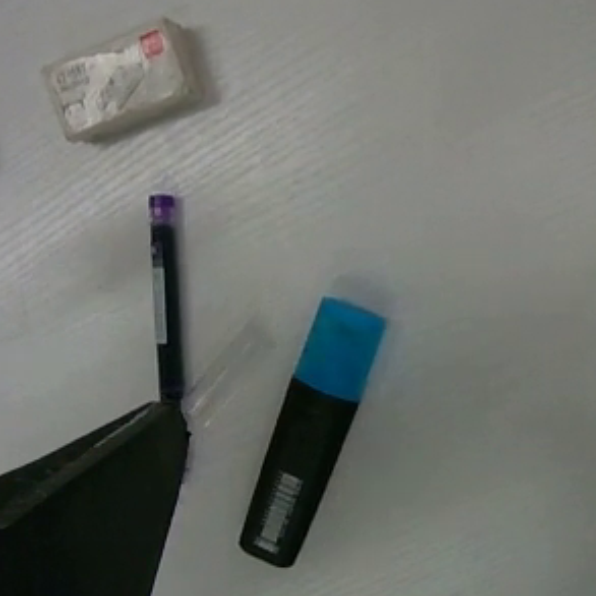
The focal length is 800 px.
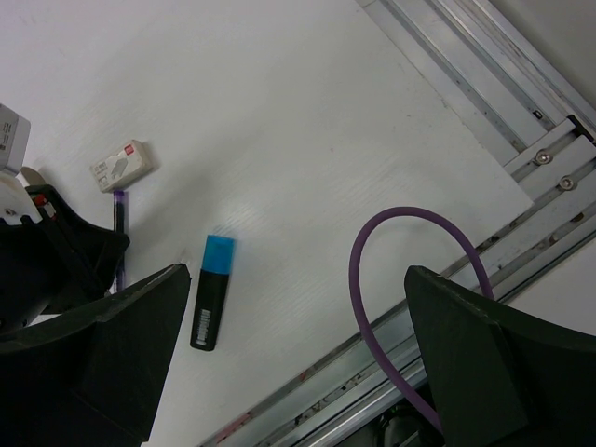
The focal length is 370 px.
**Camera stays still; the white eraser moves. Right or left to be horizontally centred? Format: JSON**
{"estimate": "right"}

